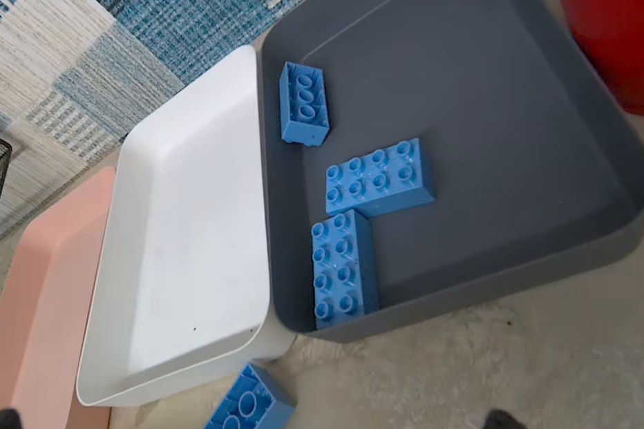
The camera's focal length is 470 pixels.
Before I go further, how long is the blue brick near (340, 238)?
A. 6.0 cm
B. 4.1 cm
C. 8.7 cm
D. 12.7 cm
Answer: A
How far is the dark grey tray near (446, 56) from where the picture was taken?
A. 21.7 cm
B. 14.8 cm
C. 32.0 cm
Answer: C
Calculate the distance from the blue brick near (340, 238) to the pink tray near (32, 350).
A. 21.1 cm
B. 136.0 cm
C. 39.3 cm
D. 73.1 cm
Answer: C
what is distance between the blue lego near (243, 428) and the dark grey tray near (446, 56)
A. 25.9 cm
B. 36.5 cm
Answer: A
